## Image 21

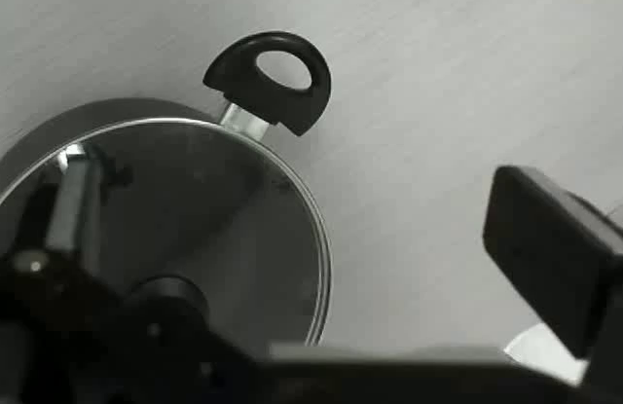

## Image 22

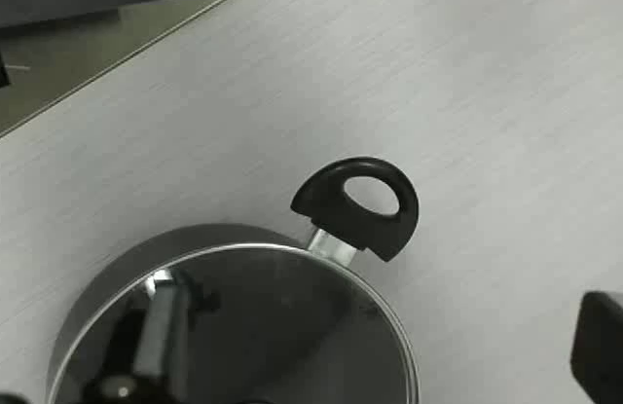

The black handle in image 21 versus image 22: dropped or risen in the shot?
Risen
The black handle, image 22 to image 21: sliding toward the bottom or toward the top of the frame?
Toward the top
